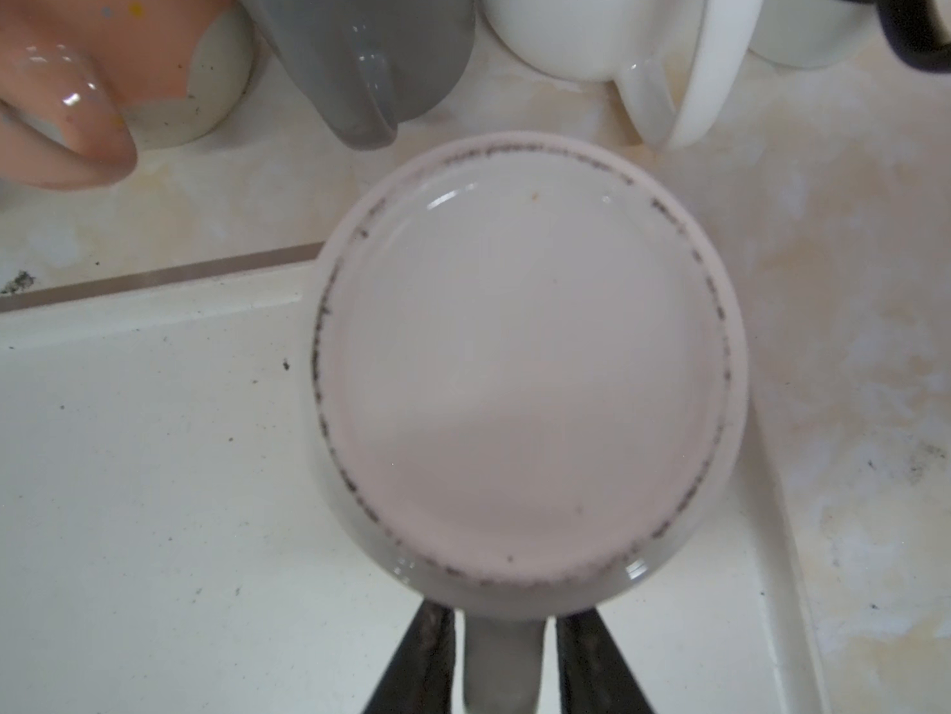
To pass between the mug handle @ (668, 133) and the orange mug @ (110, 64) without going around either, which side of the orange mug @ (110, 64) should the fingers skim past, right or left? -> right
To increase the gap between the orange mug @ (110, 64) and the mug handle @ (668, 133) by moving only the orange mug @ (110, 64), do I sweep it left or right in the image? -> left
